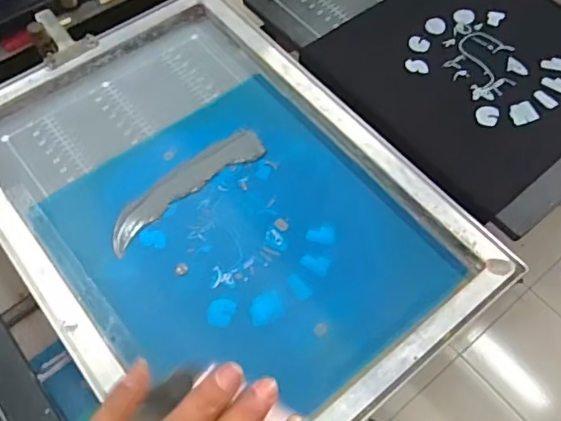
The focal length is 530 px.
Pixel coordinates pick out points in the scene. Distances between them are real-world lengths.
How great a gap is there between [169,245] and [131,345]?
13.8cm

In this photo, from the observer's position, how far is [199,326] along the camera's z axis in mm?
617

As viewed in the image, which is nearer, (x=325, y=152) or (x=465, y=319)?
(x=465, y=319)

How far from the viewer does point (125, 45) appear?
85.3 cm

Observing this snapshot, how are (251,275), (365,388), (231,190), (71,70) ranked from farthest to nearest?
1. (71,70)
2. (231,190)
3. (251,275)
4. (365,388)

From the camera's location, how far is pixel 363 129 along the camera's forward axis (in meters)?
0.744

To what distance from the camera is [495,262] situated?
63.5cm

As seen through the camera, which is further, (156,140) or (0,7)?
(0,7)

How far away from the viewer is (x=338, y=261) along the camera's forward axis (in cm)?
66.9

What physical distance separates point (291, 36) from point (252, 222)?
0.359 metres

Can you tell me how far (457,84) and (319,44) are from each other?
0.226 m

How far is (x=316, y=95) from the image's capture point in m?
0.784

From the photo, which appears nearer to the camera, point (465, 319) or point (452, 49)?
point (465, 319)

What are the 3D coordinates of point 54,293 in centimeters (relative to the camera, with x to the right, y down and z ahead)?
(-26.1, 9.7, 62.5)

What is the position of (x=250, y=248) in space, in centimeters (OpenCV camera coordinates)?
(-3.8, 4.8, 67.3)

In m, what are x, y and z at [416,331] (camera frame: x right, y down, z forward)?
(0.154, 0.137, 0.594)

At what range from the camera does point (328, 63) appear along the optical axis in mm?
853

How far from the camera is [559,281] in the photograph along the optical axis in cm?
151.1

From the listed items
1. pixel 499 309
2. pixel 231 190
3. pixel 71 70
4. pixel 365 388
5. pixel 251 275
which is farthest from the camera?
pixel 499 309

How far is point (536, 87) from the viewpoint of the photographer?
814 mm

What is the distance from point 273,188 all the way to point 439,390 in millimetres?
1001

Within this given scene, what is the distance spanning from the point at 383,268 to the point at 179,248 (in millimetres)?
258

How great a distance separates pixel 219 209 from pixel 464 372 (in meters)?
1.032
